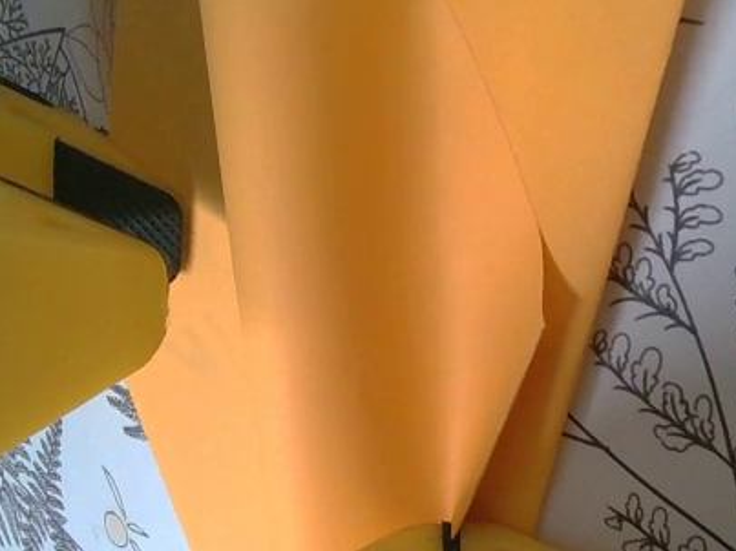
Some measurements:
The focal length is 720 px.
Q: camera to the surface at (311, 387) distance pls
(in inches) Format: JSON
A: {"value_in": 3.8}
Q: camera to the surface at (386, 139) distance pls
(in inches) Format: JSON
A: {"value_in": 3.4}
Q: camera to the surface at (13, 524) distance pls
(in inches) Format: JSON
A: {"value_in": 7.5}
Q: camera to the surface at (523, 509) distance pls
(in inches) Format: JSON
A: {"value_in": 3.4}
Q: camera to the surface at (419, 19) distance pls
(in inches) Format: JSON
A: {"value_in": 3.2}
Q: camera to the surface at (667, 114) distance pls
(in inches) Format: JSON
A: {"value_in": 2.7}
